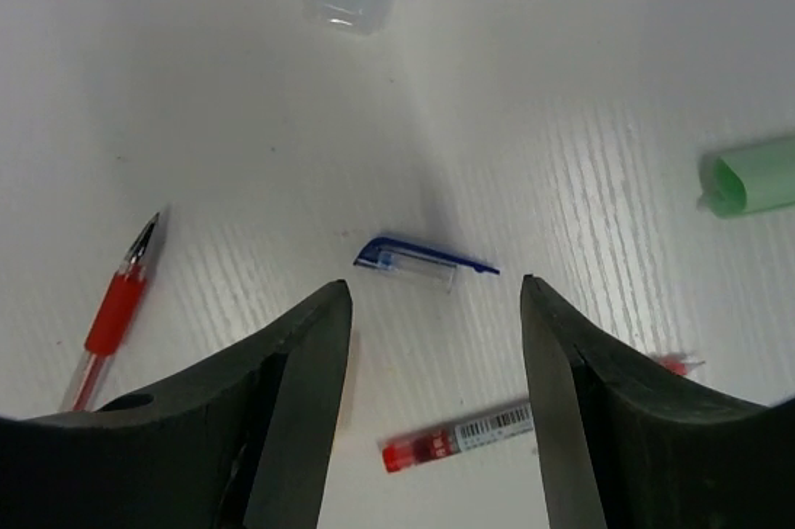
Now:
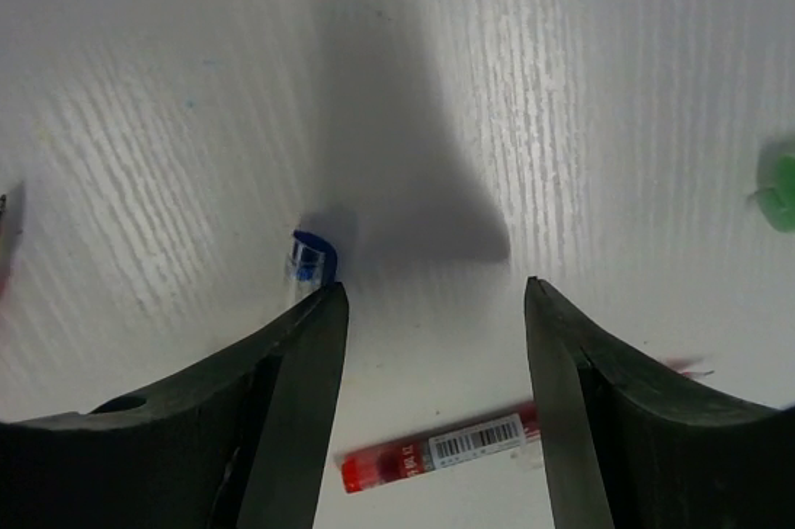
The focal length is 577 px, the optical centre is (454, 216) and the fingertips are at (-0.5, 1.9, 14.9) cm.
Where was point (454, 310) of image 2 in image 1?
[467, 304]
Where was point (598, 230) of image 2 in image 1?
[573, 232]
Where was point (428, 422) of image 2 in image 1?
[454, 408]
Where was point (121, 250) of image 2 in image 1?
[225, 255]
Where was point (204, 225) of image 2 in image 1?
[280, 236]
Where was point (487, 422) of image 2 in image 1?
[504, 409]
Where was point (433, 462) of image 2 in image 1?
[458, 444]
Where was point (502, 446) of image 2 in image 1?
[516, 429]
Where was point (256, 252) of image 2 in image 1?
[315, 256]
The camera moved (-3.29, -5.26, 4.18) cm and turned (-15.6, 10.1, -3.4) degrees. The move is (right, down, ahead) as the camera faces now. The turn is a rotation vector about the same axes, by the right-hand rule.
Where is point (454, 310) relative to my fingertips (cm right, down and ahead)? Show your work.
In image 1: (467, 304)
Lens distortion: small
With the camera's turn undone = (467, 304) rotated by (15.6, -10.1, 3.4) degrees = (364, 143)
Shift in y = 143 - 310 = -167 px
Pixels from centre = 143 - 216 = -73 px
Depth = (focal length · move down - pixels from centre · move ahead) / shift = (577 · (-5.26) - (-73) · 4.18) / (-167) = (-3035.02 - (-305.14)) / (-167) = -2729.88 / (-167) = 16.3 cm
Right of the camera = (x - centre x) · depth / focal length = (454 - 454) · 16.3 / 577 = 0.0 cm
Down from the camera = (y - centre y) · depth / focal length = (310 - 216) · 16.3 / 577 = 2.7 cm
From the fingertips = (right, down, depth) - fingertips = (0.0, 2.7, 16.3) - (-0.5, 1.9, 14.9) = (0.5, 0.8, 1.4) cm
Between the fingers? maybe
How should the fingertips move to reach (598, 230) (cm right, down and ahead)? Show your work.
In image 1: (573, 232)
Lens distortion: small
With the camera's turn undone = (573, 232) rotated by (15.6, -10.1, 3.4) degrees = (475, 77)
Shift in y = 77 - 230 = -153 px
Pixels from centre = 77 - 216 = -139 px
Depth = (focal length · move down - pixels from centre · move ahead) / shift = (577 · (-5.26) - (-139) · 4.18) / (-153) = (-3035.02 - (-581.02)) / (-153) = -2454 / (-153) = 16.0 cm
Right of the camera = (x - centre x) · depth / focal length = (598 - 454) · 16.0 / 577 = 4.0 cm
Down from the camera = (y - centre y) · depth / focal length = (230 - 216) · 16.0 / 577 = 0.4 cm
From the fingertips = (right, down, depth) - fingertips = (4.0, 0.4, 16.0) - (-0.5, 1.9, 14.9) = (4.5, -1.5, 1.1) cm
Between the fingers? no
